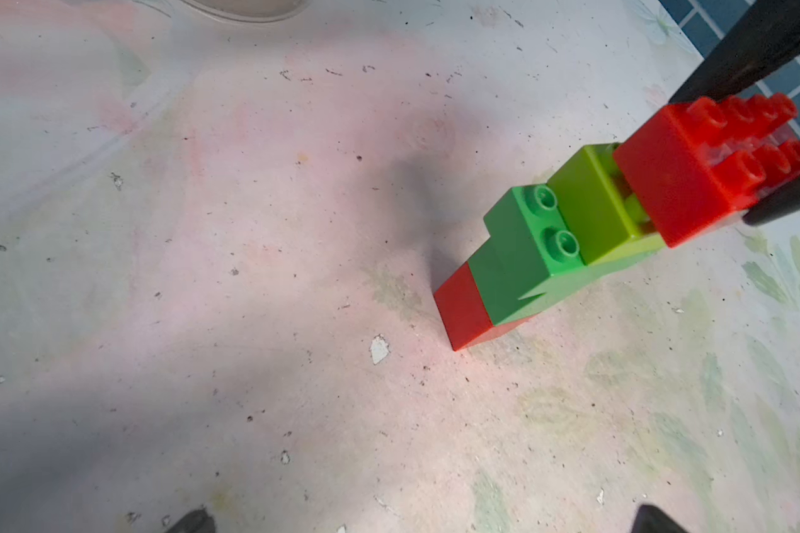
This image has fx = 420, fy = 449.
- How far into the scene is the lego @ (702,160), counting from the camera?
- The lego @ (702,160) sits about 99mm away.
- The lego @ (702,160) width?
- Best guess: 27mm.
